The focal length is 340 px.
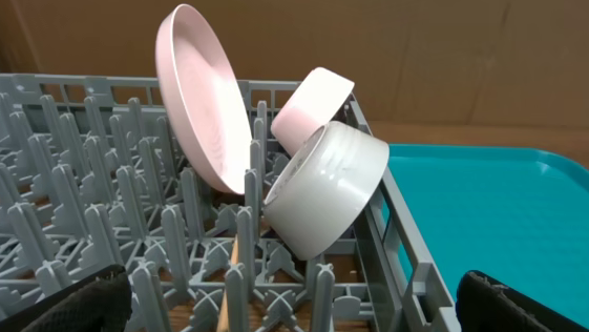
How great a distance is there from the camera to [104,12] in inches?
21.12

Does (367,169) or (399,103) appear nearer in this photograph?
(367,169)

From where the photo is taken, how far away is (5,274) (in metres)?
0.276

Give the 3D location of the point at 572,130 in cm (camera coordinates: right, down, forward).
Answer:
(50.3, -6.4, 60.5)

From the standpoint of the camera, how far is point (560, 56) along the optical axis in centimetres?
55.2

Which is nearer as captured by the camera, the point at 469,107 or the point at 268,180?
the point at 268,180

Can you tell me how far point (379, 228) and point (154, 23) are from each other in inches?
19.20

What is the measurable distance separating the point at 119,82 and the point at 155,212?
207mm

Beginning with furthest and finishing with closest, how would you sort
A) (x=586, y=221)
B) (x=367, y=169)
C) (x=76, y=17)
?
(x=76, y=17) > (x=586, y=221) > (x=367, y=169)

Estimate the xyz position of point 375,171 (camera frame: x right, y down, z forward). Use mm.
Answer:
(56, 4, 235)

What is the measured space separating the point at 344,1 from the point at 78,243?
0.469 metres

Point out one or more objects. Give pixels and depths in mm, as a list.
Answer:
- plate [206,94]: 372 mm

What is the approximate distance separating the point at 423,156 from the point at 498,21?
250mm

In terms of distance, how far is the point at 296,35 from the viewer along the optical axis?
1.784 ft

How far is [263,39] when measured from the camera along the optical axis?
0.549 metres

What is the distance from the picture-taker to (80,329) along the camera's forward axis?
0.244 feet

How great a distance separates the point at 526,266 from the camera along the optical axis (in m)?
0.323

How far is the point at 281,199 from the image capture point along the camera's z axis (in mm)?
243
